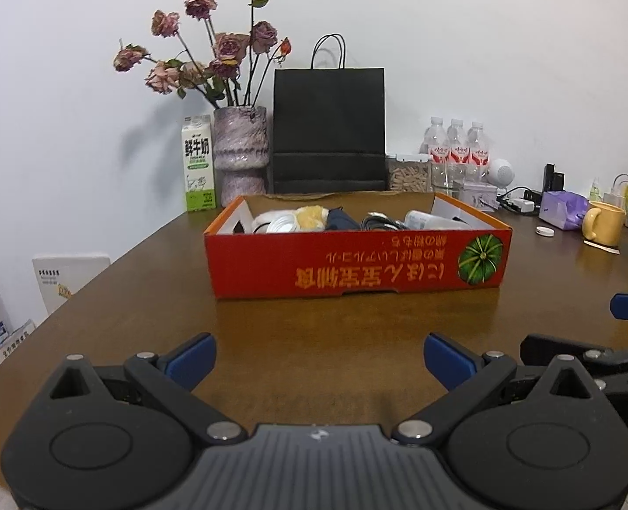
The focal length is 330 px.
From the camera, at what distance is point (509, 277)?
0.363 meters

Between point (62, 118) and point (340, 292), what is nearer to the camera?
point (340, 292)

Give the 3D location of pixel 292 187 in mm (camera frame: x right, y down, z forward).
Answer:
(-50, -154, 737)

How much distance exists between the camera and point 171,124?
0.789m

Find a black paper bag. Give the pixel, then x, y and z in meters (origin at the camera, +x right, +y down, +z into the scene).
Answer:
(328, 130), at (0.032, -0.278, 0.697)

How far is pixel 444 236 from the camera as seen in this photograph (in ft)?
1.013

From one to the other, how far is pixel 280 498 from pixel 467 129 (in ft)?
3.082

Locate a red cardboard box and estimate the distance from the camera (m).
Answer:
[358, 264], 0.318 m

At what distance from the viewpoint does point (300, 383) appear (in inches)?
8.53

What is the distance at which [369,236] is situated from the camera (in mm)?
306

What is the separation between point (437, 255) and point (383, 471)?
295 mm

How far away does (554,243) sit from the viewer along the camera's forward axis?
0.489 meters

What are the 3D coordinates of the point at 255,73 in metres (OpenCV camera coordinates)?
(-0.151, -0.465, 0.736)

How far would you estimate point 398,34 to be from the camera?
2.304ft

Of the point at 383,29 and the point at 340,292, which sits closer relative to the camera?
the point at 340,292

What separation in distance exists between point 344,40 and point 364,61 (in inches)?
3.00

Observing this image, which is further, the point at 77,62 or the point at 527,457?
the point at 77,62

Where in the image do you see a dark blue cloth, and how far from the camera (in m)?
[343,220], 0.395 m

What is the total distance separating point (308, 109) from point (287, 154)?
0.112m

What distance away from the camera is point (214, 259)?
0.312 m

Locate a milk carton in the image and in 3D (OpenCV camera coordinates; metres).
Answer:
(199,163), at (-0.275, -0.219, 0.732)
